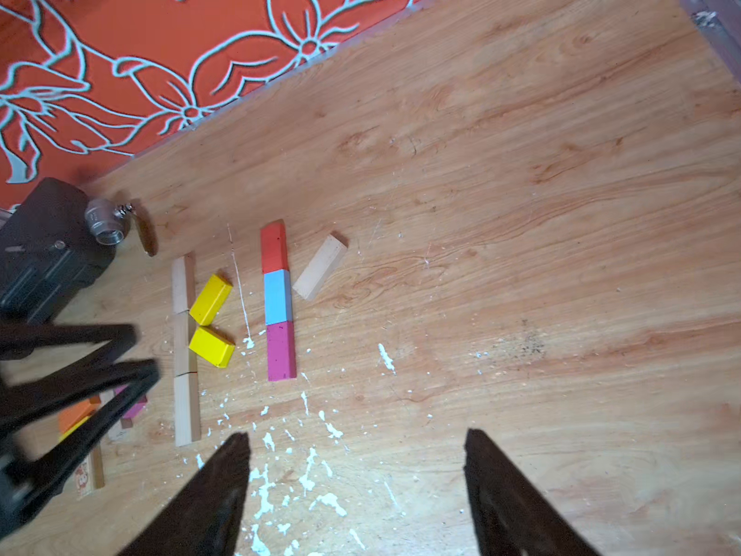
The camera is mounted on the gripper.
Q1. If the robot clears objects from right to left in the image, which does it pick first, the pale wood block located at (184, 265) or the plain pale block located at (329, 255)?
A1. the plain pale block

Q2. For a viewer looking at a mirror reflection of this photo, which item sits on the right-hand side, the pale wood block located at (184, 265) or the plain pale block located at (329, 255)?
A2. the pale wood block

